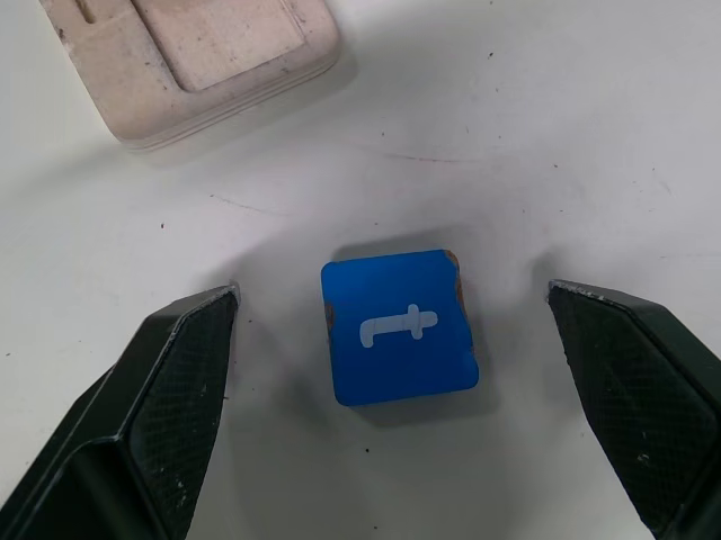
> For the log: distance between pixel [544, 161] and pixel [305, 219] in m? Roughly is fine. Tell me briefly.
0.07 m or so.
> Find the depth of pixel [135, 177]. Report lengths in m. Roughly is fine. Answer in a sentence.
It's 0.11 m away.
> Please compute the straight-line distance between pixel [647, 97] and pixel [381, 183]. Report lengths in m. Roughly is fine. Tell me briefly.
Straight line: 0.08 m.
